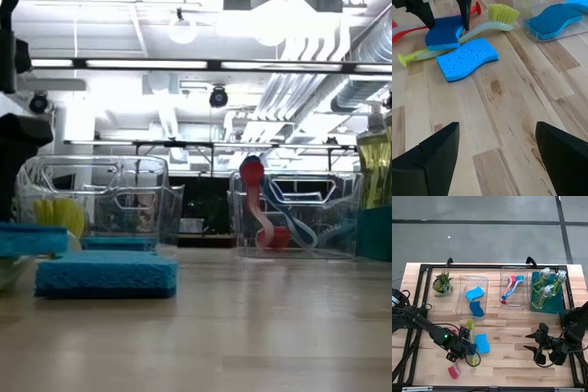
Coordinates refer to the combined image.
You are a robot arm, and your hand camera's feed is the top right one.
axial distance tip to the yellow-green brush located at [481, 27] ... 29.6 cm.
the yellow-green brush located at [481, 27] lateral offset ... 1.5 cm left.
